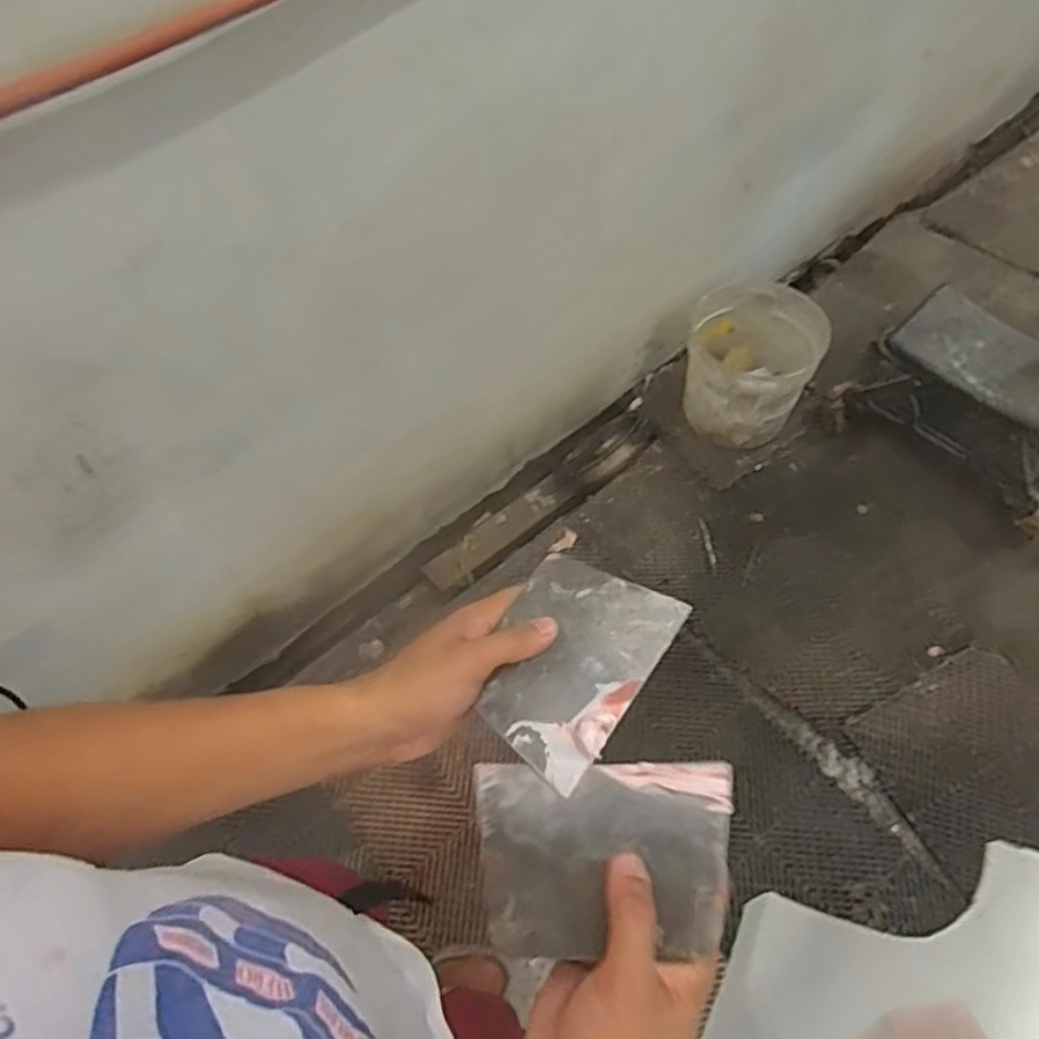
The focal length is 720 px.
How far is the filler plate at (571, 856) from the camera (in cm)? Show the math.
Edges: (480, 862), (728, 862)
Actual span ≈ 13.5 cm
Span in pixels = 728 - 480 = 248 px
Distance = focal length × actual span / span in pixels = 720 × 13.5 / 248 = 39.2 cm
